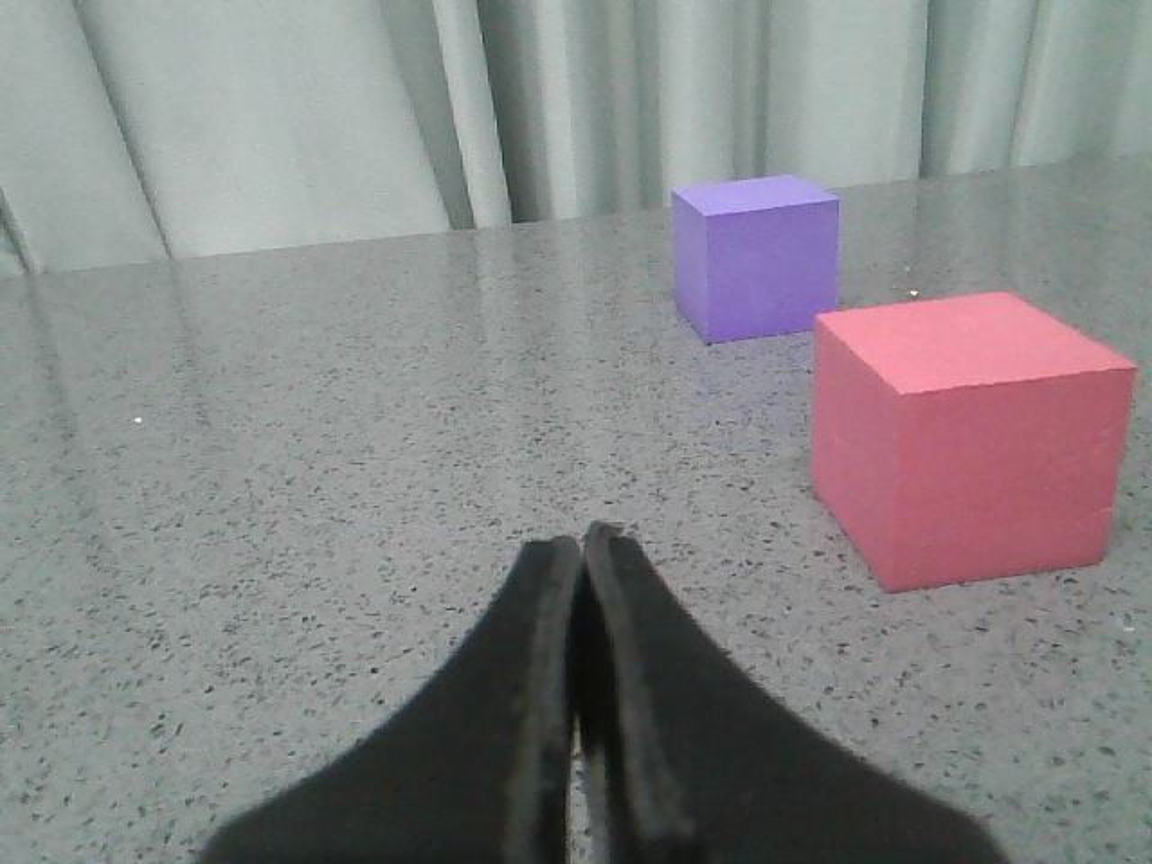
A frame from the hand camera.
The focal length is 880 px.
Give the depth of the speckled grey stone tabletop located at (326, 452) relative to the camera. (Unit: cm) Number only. 33.6
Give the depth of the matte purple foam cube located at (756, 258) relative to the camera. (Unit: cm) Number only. 38.7
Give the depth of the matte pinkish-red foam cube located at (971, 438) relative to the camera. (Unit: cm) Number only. 21.8
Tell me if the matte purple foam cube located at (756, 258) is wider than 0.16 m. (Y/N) N
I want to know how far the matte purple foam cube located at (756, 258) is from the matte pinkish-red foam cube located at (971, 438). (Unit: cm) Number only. 18.4
